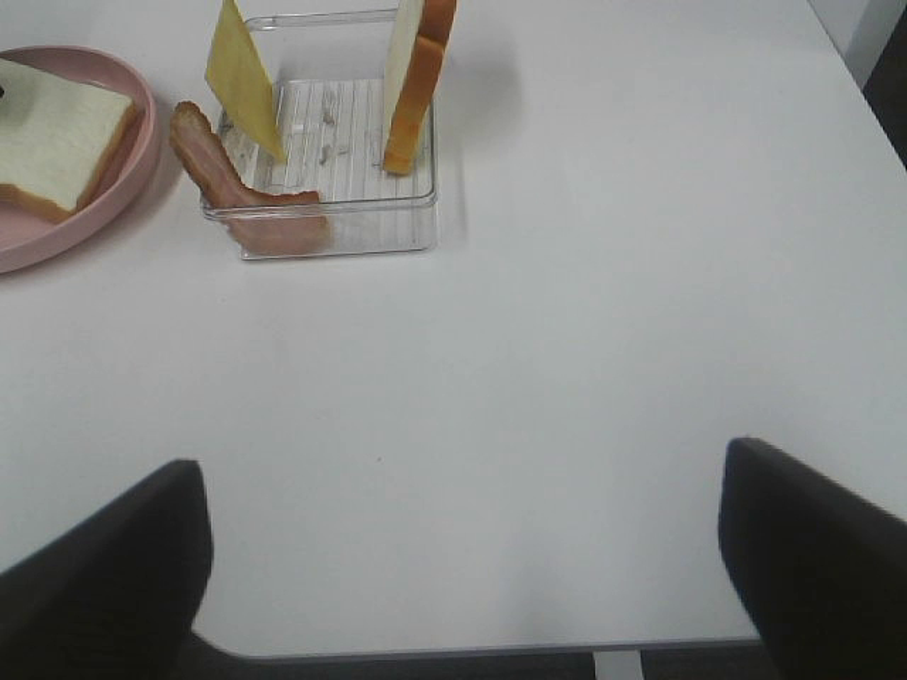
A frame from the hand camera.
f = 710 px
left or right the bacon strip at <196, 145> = left
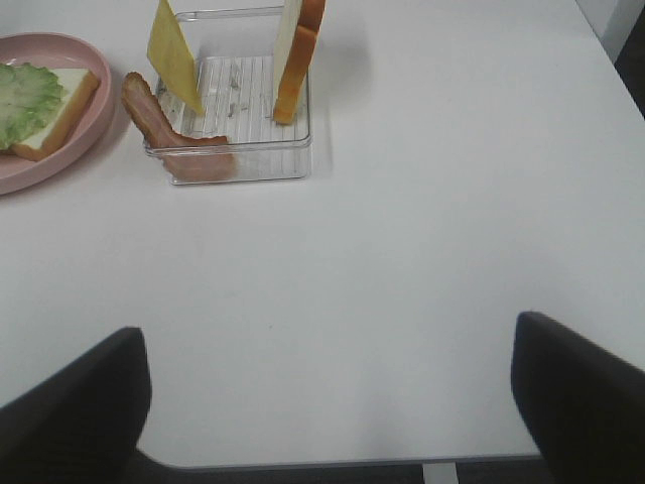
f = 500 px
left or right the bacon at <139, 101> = left
